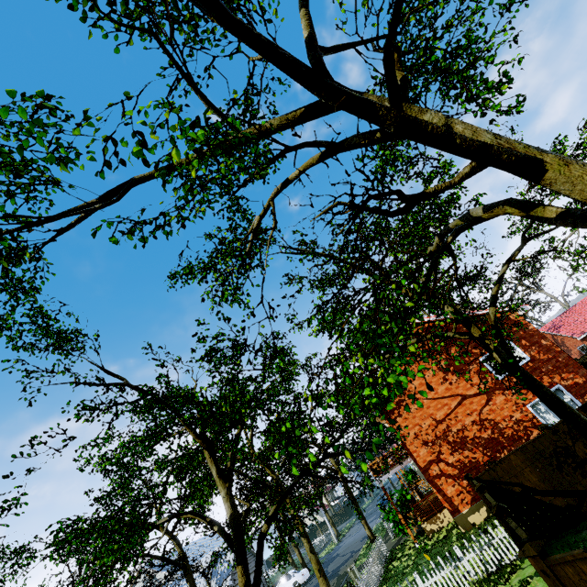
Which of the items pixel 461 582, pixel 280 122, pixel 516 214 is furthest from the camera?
pixel 461 582

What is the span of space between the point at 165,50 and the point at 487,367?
19543mm

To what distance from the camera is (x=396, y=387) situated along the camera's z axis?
170 inches

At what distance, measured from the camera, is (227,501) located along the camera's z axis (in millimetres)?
10664

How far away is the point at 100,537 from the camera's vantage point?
9.31 m

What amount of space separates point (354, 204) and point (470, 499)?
17155 millimetres

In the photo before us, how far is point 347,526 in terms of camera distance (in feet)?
161

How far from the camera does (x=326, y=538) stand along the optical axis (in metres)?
46.6

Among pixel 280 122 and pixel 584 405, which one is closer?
pixel 280 122

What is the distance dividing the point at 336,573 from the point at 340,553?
27.6 feet

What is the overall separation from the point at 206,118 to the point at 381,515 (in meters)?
46.7

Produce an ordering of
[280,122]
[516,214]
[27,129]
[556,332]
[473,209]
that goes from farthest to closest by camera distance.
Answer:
[556,332]
[280,122]
[473,209]
[516,214]
[27,129]

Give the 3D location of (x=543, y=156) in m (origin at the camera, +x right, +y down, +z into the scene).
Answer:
(3.53, -1.94, 4.15)

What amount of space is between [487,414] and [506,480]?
6017mm

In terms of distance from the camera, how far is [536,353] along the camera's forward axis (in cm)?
1612

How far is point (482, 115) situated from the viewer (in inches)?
266

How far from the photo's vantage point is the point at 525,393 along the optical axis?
615 inches

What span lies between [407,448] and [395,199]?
638 inches

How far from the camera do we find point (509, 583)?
8.89 m

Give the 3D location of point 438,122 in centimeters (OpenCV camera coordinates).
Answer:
(250, -294, 505)

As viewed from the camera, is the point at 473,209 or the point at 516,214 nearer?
the point at 516,214

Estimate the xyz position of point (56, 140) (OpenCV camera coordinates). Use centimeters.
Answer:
(-288, -185, 356)

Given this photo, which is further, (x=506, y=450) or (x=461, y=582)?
(x=506, y=450)
